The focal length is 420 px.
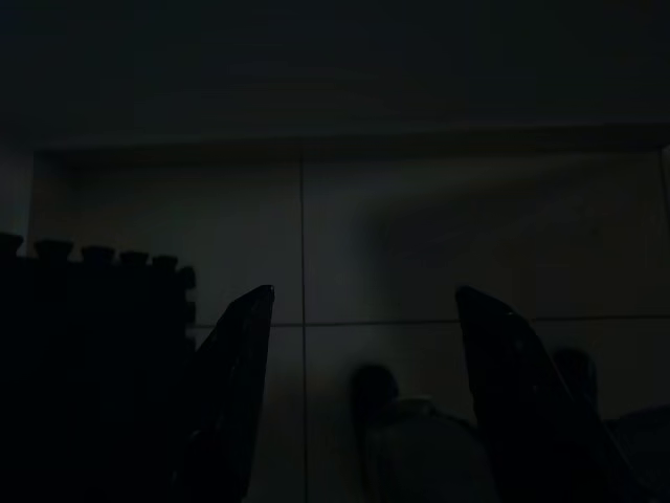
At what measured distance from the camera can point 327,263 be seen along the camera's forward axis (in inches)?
26.08

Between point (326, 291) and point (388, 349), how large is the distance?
130 mm

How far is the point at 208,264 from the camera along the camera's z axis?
67.5 cm

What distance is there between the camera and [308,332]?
0.639 meters

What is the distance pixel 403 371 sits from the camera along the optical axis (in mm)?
623

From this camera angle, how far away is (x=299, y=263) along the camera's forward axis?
0.664 metres

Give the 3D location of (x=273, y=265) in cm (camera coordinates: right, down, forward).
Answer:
(-9.7, 2.1, 66.6)

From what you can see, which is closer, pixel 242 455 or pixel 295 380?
pixel 242 455

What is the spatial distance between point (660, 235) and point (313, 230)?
1.857ft

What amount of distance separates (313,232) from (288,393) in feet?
0.819

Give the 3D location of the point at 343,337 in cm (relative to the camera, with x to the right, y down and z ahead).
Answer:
(1.4, 13.0, 63.6)

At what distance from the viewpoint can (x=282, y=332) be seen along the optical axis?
63.9cm

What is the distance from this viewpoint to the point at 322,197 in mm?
678

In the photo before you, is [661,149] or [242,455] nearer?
[242,455]

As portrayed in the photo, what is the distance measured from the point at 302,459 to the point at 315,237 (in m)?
0.333

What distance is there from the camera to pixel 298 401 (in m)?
0.622

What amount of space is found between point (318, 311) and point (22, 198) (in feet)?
1.585

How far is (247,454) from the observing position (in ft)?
0.259

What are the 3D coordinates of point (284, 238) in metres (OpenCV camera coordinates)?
(-0.081, -0.022, 0.672)

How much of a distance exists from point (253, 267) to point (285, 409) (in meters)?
0.220
